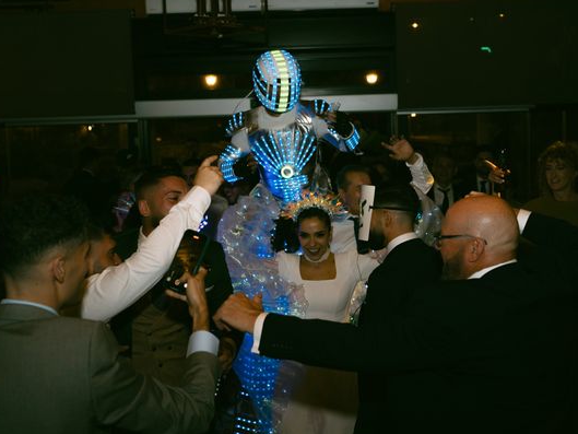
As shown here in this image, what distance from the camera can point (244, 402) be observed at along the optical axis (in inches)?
143

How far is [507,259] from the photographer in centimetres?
211

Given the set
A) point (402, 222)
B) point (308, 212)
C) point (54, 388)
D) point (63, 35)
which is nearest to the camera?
point (54, 388)

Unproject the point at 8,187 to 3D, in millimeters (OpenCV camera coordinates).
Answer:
(-3341, -352, 8679)

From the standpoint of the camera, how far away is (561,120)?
857cm

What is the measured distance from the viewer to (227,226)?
12.4 ft

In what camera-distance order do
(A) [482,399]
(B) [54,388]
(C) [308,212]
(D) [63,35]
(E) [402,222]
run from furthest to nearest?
(D) [63,35], (C) [308,212], (E) [402,222], (A) [482,399], (B) [54,388]

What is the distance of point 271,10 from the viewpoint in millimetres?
8221

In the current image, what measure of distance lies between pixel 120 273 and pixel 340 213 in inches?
79.3

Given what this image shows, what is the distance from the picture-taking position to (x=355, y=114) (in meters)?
8.62

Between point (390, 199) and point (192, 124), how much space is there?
603cm

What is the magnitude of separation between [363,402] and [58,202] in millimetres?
1462

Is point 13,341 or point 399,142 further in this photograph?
point 399,142

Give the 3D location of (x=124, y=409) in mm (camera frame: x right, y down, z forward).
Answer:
(-377, 439, 1673)

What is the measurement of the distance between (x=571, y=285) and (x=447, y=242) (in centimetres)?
39

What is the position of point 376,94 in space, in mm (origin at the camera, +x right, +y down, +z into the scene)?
(1016, -1422, 8376)

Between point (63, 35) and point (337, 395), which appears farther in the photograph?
point (63, 35)

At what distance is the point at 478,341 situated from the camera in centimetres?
193

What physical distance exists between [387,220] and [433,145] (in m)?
5.80

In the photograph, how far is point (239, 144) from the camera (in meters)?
4.06

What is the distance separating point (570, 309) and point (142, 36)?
7265 mm

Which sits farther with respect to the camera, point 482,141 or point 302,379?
point 482,141

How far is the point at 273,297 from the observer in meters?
3.49
